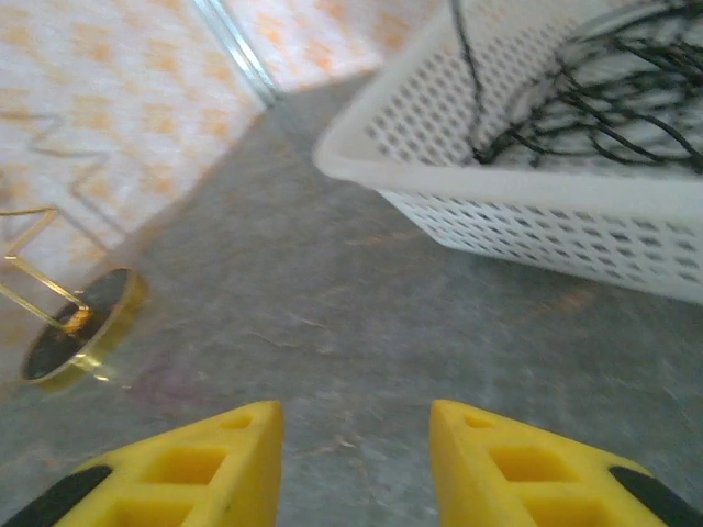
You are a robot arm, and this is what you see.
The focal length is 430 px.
Q1. What's the left-right, up-down, front-back correction to get the jaws on the white basket seen at (x=643, y=236) (cm)?
A1. right: 10.6, up: 1.1, forward: 7.8

